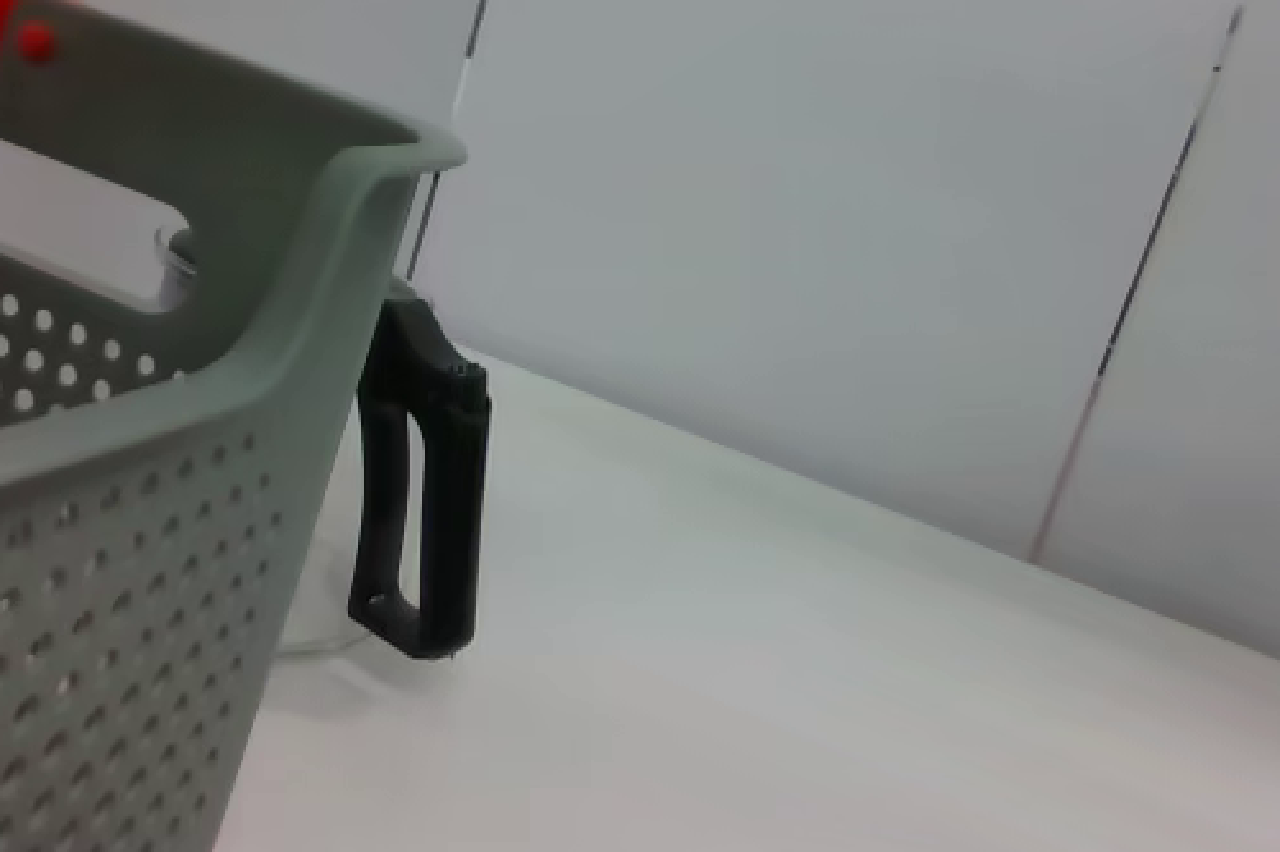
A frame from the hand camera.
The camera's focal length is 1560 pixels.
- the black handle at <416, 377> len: 108 millimetres.
